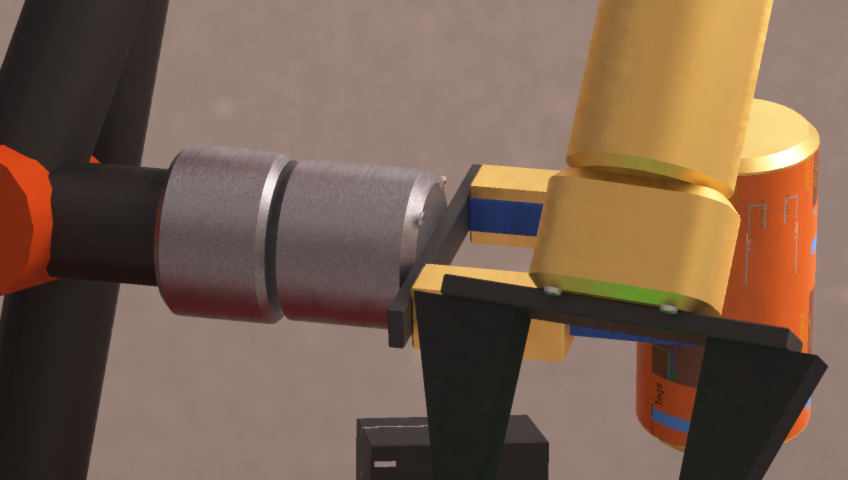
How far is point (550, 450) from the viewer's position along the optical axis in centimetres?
505.5

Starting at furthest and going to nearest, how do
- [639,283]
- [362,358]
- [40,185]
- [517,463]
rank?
[362,358] → [517,463] → [40,185] → [639,283]

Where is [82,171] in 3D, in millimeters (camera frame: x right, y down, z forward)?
(-132, -27, 1223)

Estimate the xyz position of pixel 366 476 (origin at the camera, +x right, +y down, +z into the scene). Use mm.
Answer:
(-30, 124, 1660)

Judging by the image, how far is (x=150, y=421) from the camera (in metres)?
4.95

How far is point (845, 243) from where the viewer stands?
16.653ft

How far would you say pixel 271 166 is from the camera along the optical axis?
3.929 ft

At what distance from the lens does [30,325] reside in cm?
127.5

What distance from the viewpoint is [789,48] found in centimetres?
501.2

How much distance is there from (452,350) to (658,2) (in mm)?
114

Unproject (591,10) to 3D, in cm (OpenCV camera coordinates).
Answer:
(26.3, -36.1, 495.5)

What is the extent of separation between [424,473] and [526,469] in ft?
0.18

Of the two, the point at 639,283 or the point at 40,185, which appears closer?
the point at 639,283

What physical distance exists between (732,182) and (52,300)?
17.83 inches

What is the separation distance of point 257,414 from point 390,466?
3345 mm

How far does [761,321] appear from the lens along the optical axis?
1150 millimetres

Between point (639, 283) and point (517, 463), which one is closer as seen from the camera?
point (639, 283)

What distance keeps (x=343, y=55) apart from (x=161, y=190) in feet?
12.20

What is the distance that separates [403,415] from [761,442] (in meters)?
4.16

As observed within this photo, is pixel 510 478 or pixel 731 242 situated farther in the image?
pixel 510 478

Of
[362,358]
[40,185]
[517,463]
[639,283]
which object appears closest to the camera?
[639,283]

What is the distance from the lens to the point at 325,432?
16.390 feet

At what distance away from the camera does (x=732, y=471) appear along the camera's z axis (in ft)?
2.82
